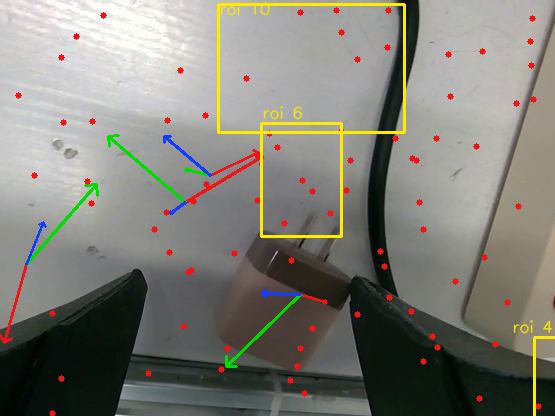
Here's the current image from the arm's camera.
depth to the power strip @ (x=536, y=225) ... 6.2 in
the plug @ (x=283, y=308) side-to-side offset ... right 0.6 in
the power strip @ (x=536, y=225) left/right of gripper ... right
